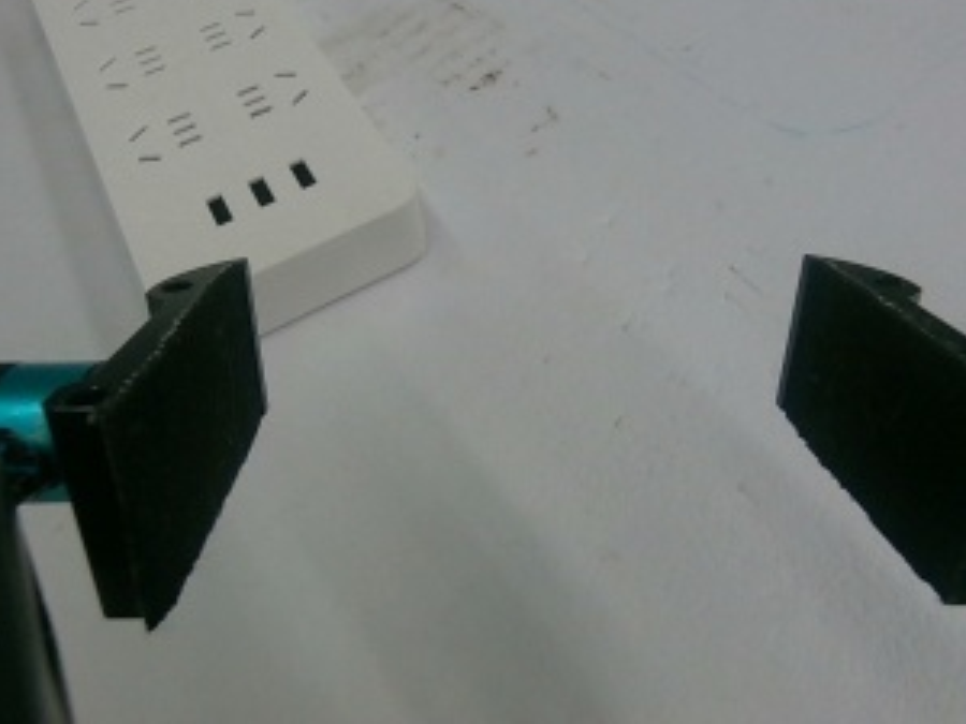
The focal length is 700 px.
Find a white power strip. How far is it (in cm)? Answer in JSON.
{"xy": [252, 168], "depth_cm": 22.2}
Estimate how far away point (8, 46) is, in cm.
31.0
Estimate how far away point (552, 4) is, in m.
0.31
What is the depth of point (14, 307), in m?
0.24
